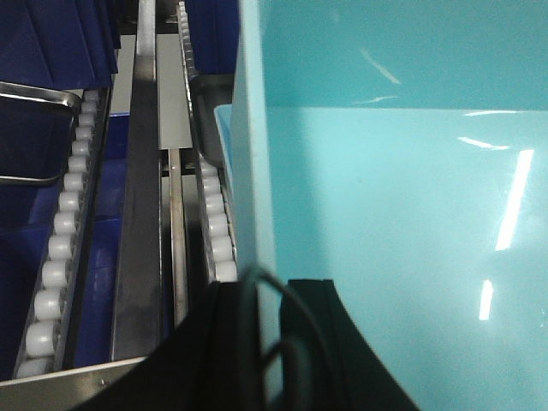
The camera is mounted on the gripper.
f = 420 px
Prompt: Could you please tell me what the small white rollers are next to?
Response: The small white rollers are next to long metal rails.

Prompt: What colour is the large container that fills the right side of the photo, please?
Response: Light turquoise blue

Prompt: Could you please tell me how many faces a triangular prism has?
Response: Five faces

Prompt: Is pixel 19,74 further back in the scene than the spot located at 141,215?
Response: Yes.

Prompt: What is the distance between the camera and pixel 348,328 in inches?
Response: Approx. 3.6in.

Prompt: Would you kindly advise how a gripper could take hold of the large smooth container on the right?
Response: Grip it gently by its upright edge or wall, with one jaw on each side, and avoid squeezing hard enough to bend it.

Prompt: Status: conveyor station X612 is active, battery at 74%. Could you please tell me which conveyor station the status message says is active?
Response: The active conveyor station is X612.

